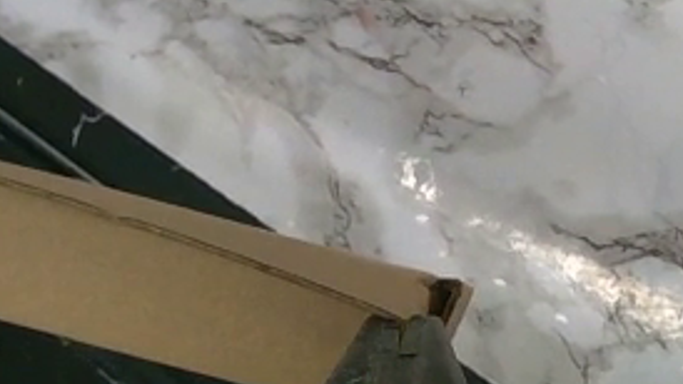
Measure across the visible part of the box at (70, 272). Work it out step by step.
Real size ~ 2.7 cm
Endpoints: (53, 336), (93, 186)
Size in pixels = sqrt((93 - 53)**2 + (336 - 186)**2) = 155 px
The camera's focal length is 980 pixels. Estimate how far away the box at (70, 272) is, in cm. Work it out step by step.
Depth = focal length * real size / size in pixels = 980 * 2.7 / 155 = 17.1 cm
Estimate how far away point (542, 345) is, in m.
0.339
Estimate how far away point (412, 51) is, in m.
0.356
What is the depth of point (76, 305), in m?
0.166
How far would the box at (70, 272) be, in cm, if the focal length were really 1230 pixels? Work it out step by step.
Depth = focal length * real size / size in pixels = 1230 * 2.7 / 155 = 21.4 cm
